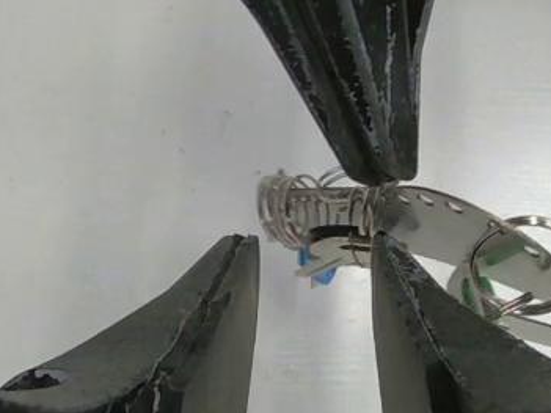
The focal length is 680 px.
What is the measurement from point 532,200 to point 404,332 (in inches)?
12.89

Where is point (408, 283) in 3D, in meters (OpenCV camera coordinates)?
(0.022, 0.012, 0.111)

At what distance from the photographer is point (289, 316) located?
384 mm

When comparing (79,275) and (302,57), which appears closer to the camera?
(302,57)

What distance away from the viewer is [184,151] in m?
0.41

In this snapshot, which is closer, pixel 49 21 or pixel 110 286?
pixel 110 286

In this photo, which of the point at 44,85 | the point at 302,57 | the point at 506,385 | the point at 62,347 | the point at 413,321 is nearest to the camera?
the point at 506,385

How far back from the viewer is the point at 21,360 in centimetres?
38.6

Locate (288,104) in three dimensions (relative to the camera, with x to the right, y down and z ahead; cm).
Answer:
(0.8, -6.3, 41.6)

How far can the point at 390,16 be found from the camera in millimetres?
138

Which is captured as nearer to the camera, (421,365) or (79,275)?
(421,365)

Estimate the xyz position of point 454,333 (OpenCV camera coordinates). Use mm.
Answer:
(24, 17, 90)

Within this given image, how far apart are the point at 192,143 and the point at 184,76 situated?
45 millimetres

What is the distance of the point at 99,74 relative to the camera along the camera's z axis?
0.43 meters

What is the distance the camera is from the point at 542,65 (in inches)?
16.28

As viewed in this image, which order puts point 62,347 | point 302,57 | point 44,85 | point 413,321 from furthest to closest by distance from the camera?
point 44,85 > point 62,347 > point 302,57 > point 413,321

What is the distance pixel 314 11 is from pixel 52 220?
316mm

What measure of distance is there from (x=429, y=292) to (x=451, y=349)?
22mm

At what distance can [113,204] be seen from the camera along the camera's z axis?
15.98 inches

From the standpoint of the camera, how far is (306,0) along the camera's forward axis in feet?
0.40

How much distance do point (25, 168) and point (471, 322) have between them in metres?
0.37

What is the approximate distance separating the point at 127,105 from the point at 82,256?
9.5 centimetres

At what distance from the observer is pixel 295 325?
1.257 feet
